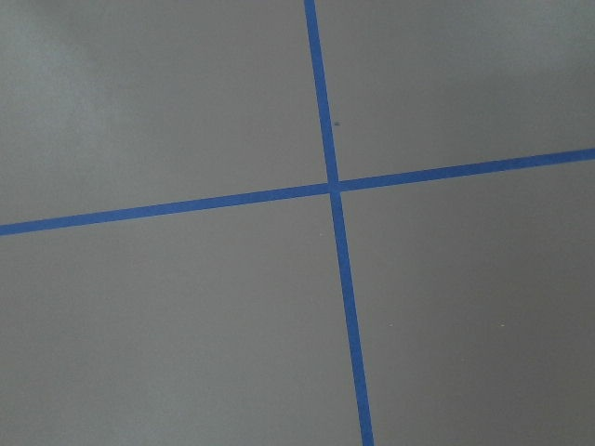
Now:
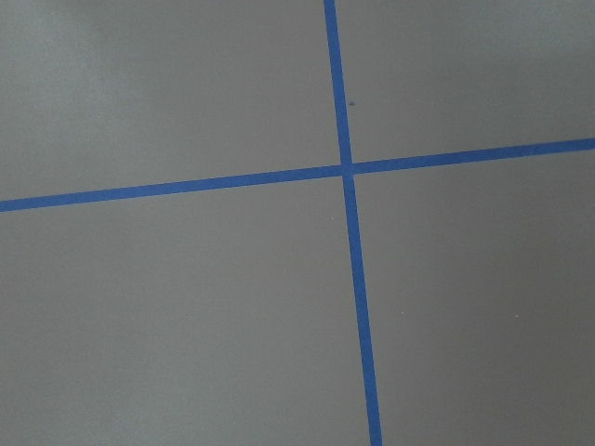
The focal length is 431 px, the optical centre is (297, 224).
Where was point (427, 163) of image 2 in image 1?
[410, 179]
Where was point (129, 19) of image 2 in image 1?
[121, 48]
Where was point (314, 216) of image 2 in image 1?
[303, 232]
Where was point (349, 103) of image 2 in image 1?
[334, 123]
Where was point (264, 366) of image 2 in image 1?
[258, 381]
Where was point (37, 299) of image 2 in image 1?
[36, 321]
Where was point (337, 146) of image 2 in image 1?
[324, 165]
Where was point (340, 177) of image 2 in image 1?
[328, 195]
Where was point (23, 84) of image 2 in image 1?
[20, 112]
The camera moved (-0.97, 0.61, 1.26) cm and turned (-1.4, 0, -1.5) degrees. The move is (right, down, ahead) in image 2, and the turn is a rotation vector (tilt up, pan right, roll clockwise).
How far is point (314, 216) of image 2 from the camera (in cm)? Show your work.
Same point in image 1: (303, 232)
Lens distortion: small
Without the rotation = (303, 232) rotated by (1.4, 0, 1.5) degrees = (303, 222)
Parallax in x = 303 - 314 = -11 px
Pixels from centre = 303 - 297 = 6 px
Depth = (focal length * move right - pixels from centre * move ahead) / parallax = (431 * (-0.97) - 6 * 1.26) / (-11) = (-418.07 - 7.56) / (-11) = -425.63 / (-11) = 38.7 cm
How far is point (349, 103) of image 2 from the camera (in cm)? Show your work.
Same point in image 1: (334, 123)
Lens distortion: small
Without the rotation = (334, 123) rotated by (1.4, 0, 1.5) degrees = (337, 113)
Parallax in x = 337 - 349 = -12 px
Pixels from centre = 337 - 297 = 40 px
Depth = (focal length * move right - pixels from centre * move ahead) / parallax = (431 * (-0.97) - 40 * 1.26) / (-12) = (-418.07 - 50.4) / (-12) = -468.47 / (-12) = 39.0 cm
